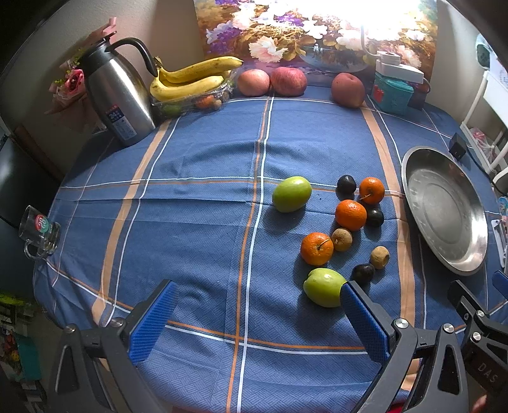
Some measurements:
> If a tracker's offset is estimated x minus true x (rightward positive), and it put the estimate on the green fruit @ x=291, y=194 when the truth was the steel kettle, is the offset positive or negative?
positive
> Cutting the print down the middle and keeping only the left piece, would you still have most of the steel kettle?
yes
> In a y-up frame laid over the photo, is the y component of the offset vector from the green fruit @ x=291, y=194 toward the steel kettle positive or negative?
positive
